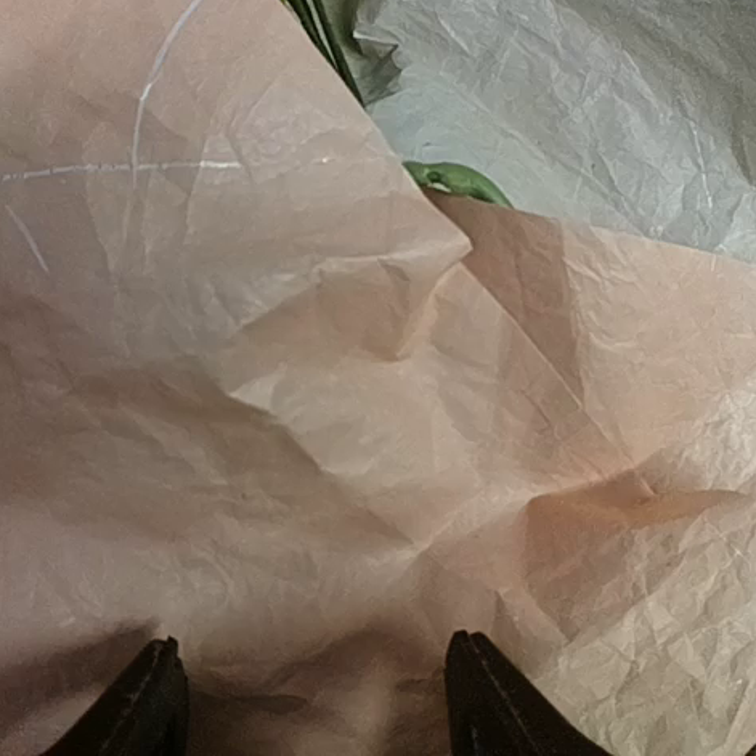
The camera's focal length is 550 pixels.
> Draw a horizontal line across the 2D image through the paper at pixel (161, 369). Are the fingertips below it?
yes
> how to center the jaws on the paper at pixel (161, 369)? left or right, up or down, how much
left by 0.029 m, up by 0.048 m
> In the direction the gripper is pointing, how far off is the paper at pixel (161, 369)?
0.026 m
